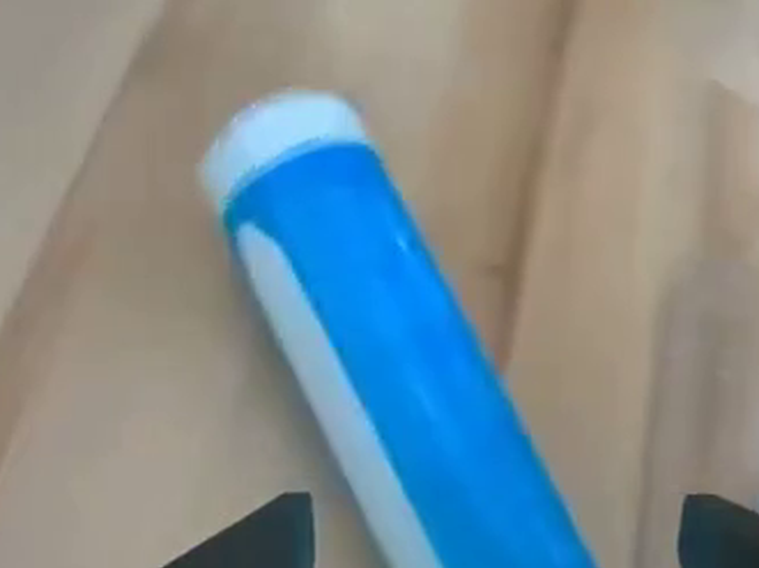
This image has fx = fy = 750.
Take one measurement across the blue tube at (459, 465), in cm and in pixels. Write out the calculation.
Real size ≈ 4.4 cm
Edge pixels: (364, 514), (524, 433)
Size in the image = sqrt((524 - 364)^2 + (514 - 433)^2) = 179 px
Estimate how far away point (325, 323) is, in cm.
18.1
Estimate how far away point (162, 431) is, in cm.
20.0
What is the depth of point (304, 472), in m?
0.209
